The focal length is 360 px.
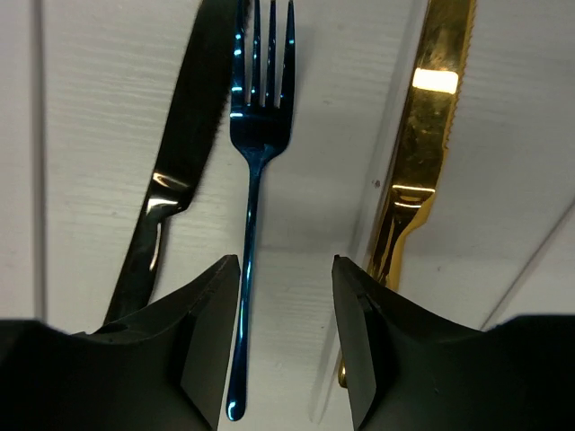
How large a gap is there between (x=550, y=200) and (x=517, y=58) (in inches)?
2.40

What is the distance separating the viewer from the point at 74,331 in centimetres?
18.7

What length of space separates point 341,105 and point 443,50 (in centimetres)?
3.9

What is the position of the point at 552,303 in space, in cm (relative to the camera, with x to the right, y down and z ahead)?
(12.8, 4.3, 16.7)

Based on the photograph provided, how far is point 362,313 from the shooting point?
0.287 feet

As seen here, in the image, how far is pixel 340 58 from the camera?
0.127 metres

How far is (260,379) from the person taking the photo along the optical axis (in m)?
0.195

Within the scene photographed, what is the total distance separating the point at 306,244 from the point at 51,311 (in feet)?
0.451

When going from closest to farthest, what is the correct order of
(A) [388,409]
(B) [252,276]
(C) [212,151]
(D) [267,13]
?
(A) [388,409], (D) [267,13], (C) [212,151], (B) [252,276]

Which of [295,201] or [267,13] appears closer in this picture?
[267,13]

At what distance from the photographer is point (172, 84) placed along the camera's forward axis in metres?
0.133

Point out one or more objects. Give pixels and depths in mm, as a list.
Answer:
- black knife [180,162]: 142 mm
- gold knife [422,135]: 135 mm
- blue fork [256,135]: 136 mm

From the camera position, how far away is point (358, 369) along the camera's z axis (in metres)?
0.095

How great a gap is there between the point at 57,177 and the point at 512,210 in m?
0.194

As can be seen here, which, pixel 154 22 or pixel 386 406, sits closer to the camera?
pixel 386 406

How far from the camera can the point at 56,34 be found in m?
0.127

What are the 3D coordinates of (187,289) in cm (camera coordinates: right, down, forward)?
(-2.8, 2.2, 10.3)

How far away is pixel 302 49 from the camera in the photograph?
12.6 cm
